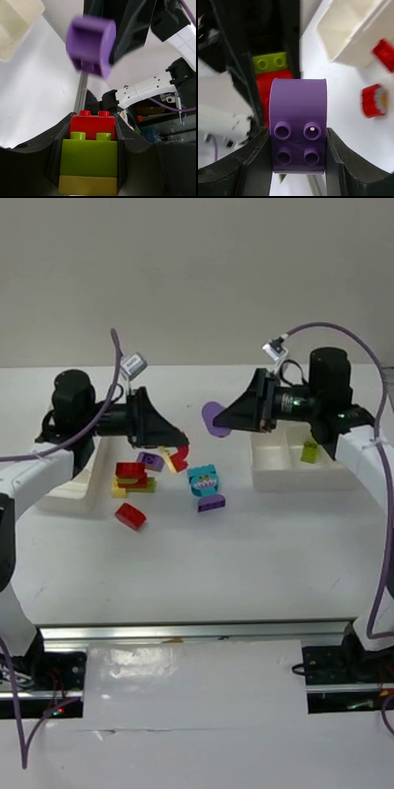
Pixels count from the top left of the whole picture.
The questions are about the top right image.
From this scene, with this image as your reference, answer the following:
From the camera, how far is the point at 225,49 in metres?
0.223

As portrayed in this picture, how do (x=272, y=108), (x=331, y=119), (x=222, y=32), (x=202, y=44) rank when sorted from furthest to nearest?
(x=331, y=119) → (x=202, y=44) → (x=222, y=32) → (x=272, y=108)

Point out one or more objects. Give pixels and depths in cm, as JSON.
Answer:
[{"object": "purple rounded brick", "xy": [298, 124], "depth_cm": 12.1}]

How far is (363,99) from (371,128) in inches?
2.51

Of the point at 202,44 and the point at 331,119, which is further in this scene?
the point at 331,119

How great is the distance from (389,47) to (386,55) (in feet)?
0.049

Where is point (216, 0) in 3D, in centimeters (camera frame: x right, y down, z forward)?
(-6.6, -8.2, 18.9)

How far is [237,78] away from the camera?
0.237m

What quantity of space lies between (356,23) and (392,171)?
0.356m

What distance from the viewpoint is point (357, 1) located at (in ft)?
1.642

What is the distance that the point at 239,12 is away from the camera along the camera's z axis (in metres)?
0.197

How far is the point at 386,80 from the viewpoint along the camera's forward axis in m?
0.430

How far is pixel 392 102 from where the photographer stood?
0.406 metres

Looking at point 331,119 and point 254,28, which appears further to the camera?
point 331,119

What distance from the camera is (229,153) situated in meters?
0.907

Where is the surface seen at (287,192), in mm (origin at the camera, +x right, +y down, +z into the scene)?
(-25, 270, 626)

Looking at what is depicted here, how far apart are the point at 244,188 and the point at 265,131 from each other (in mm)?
57

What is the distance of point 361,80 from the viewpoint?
48.9 cm
